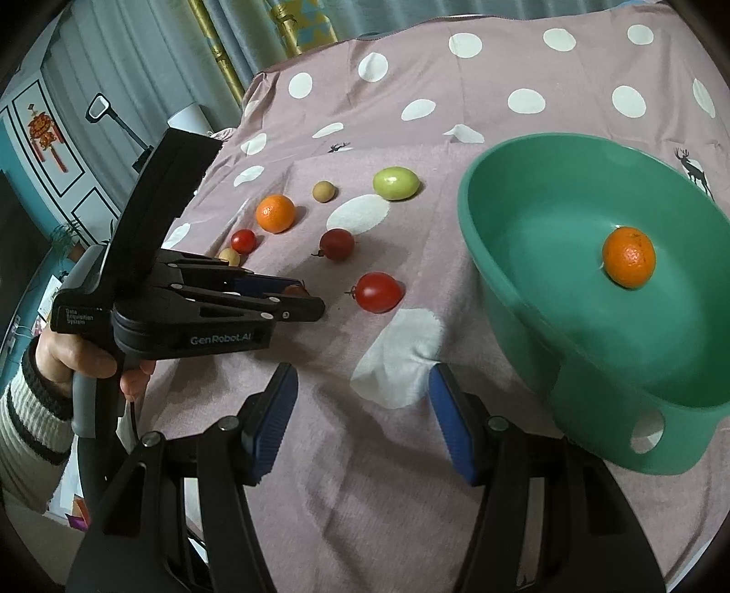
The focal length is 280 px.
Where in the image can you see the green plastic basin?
(515,292)

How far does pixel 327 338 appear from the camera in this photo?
0.641 ft

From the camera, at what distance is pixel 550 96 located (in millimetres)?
305

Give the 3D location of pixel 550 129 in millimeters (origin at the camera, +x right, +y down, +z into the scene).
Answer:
(270, -247, 289)

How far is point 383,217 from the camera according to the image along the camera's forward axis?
0.268 m

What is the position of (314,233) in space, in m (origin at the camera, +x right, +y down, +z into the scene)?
(-0.056, -0.068, 0.289)

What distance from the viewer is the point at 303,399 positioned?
0.136 meters

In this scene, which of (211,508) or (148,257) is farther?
(148,257)

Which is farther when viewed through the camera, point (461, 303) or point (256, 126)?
point (256, 126)

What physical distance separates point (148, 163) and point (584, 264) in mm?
263

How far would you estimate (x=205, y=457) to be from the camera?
0.055 metres

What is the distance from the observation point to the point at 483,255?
9.7cm

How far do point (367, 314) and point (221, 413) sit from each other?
0.419ft

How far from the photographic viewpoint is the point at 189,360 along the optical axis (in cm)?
20.2

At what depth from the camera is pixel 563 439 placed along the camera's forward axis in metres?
0.062

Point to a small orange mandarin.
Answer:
(629,256)

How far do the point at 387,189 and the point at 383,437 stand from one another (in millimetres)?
227

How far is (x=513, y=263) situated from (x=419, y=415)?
0.402 ft
